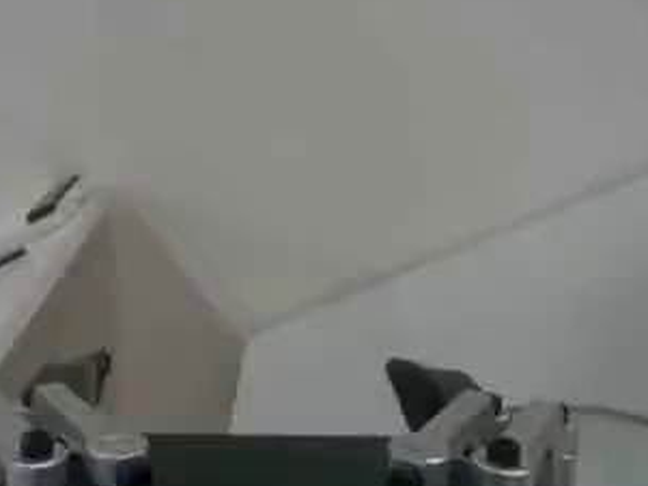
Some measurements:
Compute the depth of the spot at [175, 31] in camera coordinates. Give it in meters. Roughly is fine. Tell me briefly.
Looks like 0.61 metres.
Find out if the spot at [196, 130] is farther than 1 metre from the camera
No.
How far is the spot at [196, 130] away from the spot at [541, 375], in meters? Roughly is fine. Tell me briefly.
Roughly 0.36 metres in a straight line.
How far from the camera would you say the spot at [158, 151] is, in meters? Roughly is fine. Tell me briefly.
Close to 0.66 metres.
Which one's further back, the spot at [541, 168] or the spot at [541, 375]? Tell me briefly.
Probably the spot at [541, 168].
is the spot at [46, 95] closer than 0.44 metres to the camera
No.
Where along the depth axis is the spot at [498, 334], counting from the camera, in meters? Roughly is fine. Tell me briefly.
The spot at [498, 334] sits about 0.57 metres away.
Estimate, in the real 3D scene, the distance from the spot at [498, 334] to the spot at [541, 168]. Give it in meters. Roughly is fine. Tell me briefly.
Approximately 0.18 metres.
